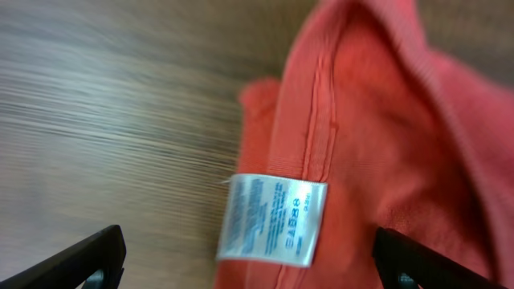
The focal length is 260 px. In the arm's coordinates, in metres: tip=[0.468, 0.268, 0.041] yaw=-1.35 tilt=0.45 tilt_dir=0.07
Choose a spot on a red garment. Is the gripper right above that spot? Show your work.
Red garment: pixel (381, 121)
Where the gripper would land: (249, 214)
Error right in the image ≈ 0.069 m
Error up in the image ≈ 0.048 m
Image right, in the arm's axes = (cos(yaw), sin(yaw)) = (cos(-1.35), sin(-1.35)) = (0.219, -0.976)
Image up, in the arm's axes = (-sin(yaw), cos(yaw)) = (0.976, 0.219)
Move = error right × image right + error up × image up = 0.069 × (0.219, -0.976) + 0.048 × (0.976, 0.219) = (0.062, -0.057) m
Goal = tip + move = (0.468, 0.268) + (0.062, -0.057) = (0.530, 0.211) m
Length of the move = √(0.062² + (-0.057)²) = 0.084 m
Lined up (within 0.02 m)? 0.084 ≥ 0.02, so no
